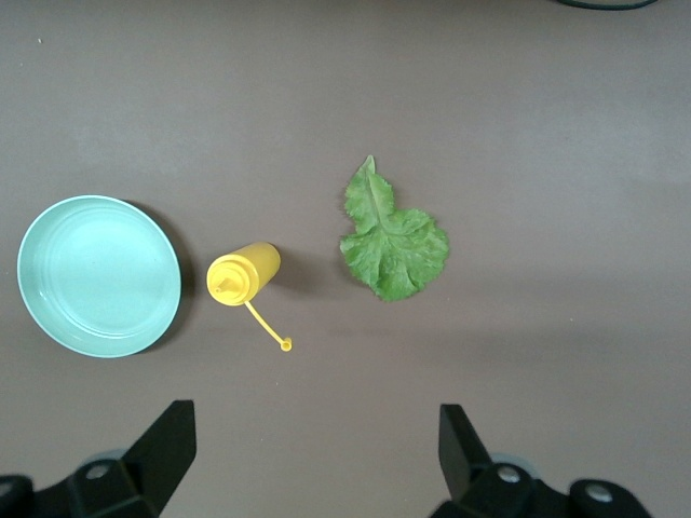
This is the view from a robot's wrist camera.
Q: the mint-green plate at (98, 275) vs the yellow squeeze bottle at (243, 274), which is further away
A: the mint-green plate
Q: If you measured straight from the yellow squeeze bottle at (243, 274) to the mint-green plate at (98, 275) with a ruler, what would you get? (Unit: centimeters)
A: 26.4 cm
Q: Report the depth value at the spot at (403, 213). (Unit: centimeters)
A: 48.3 cm
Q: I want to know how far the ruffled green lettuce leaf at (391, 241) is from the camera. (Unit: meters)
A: 0.498 m
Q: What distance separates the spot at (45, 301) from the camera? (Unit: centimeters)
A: 51.2 cm
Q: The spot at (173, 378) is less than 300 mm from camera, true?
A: nope
